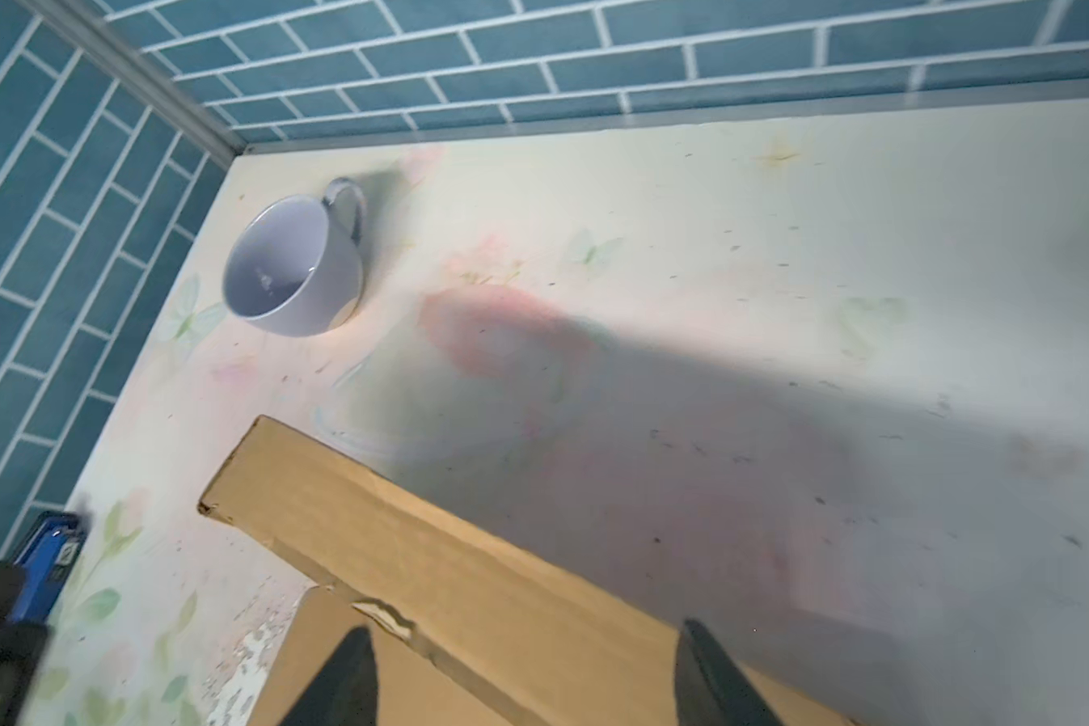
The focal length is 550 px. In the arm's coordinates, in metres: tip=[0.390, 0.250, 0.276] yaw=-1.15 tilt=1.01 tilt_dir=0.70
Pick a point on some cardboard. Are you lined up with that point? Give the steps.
Cardboard: pixel (565, 662)
Spot straight below the gripper: (641, 647)
Offset right in the image: about -0.026 m
Offset up in the image: about -0.004 m
Image right, in the arm's axes = (cos(yaw), sin(yaw)) = (cos(-1.15), sin(-1.15)) = (0.408, -0.913)
Image up, in the arm's axes = (-sin(yaw), cos(yaw)) = (0.913, 0.408)
Move = offset right * image right + offset up * image up = -0.026 * (0.408, -0.913) + (-0.004) * (0.913, 0.408) = (-0.014, 0.022) m
Target = tip + move = (0.390, 0.250) + (-0.014, 0.022) = (0.376, 0.272) m
Distance to move = sqrt((-0.014)^2 + 0.022^2) = 0.026 m
Lined up (within 0.02 m)? 0.026 >= 0.02, so no
